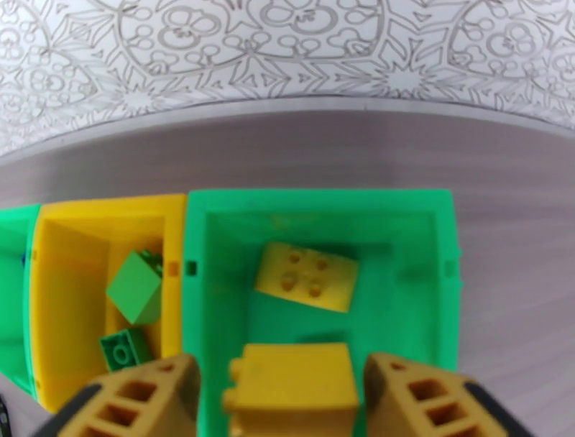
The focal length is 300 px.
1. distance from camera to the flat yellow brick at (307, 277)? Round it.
about 0.17 metres
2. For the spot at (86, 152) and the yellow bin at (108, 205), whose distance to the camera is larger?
the spot at (86, 152)
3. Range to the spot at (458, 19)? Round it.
about 0.14 metres
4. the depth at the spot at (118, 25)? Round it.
about 0.15 metres
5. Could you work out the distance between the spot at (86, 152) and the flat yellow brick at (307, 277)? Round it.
about 0.25 metres
